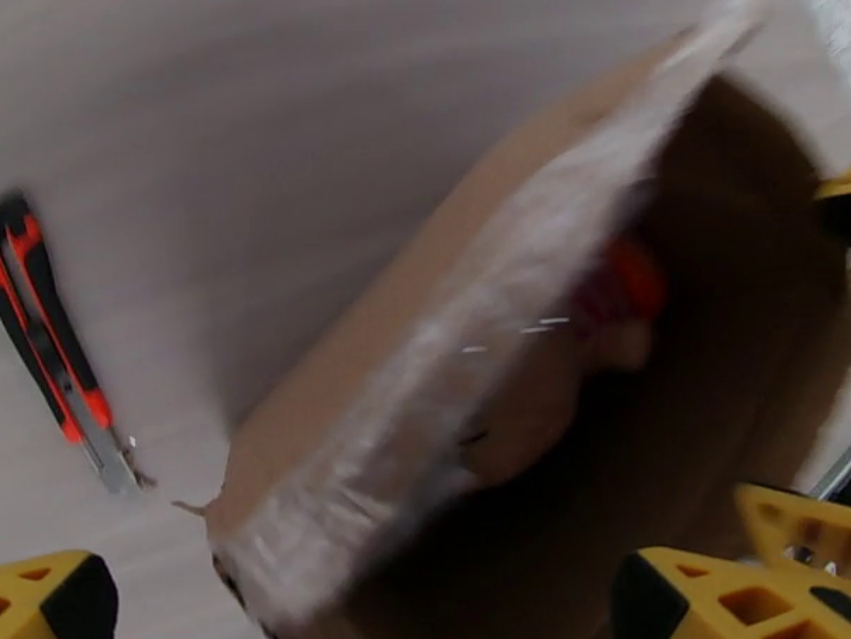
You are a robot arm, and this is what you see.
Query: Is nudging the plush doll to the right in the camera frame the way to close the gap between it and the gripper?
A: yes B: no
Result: B
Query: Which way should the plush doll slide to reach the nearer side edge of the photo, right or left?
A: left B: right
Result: B
